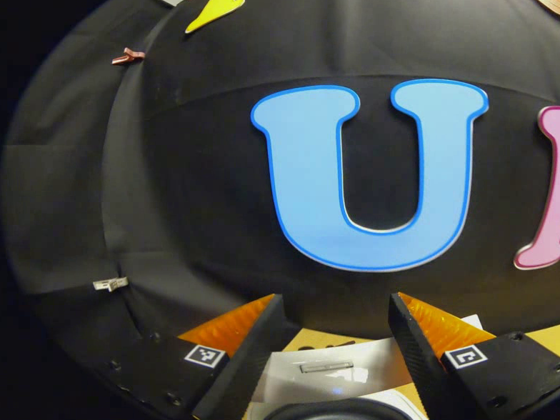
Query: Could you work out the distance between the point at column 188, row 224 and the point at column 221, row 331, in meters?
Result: 0.447 m.
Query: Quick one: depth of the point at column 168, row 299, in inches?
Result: 21.5 in.
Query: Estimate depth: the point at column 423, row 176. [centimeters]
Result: 25.1 cm.
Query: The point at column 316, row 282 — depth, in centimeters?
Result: 39.8 cm.
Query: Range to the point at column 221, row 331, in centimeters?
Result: 10.6 cm.
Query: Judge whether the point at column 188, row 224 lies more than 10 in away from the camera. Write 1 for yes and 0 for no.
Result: 1
